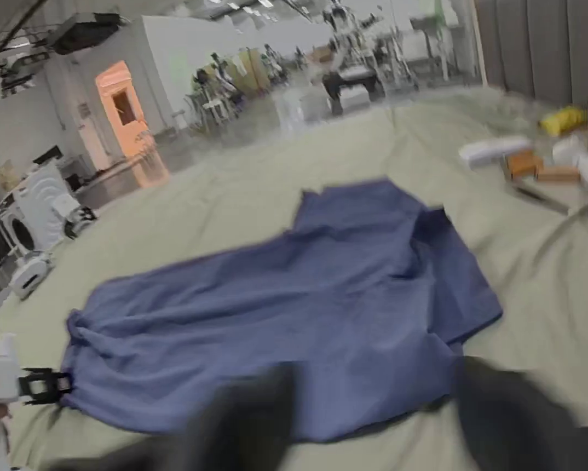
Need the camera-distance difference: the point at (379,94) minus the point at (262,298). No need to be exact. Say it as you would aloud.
Three hundred ten centimetres
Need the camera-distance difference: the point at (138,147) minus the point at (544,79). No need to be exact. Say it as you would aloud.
Six hundred thirty-five centimetres
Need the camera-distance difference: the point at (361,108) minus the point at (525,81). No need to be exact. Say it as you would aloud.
Two hundred fifty-eight centimetres
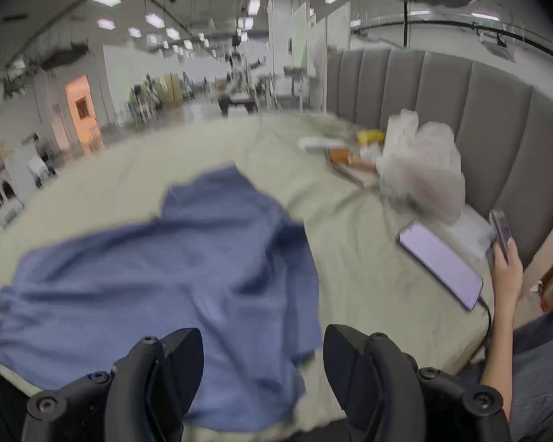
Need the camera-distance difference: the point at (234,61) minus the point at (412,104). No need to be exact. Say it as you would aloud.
Two hundred fifty-seven centimetres
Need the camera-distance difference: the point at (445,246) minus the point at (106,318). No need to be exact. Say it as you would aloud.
Nine centimetres
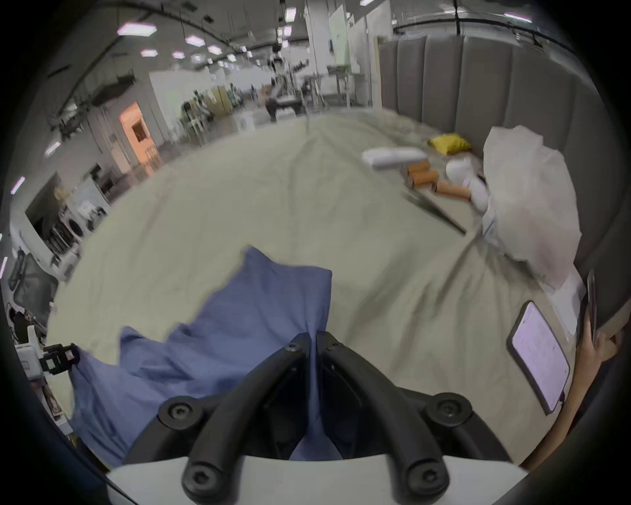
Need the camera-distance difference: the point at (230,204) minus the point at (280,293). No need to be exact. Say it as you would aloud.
Fourteen centimetres
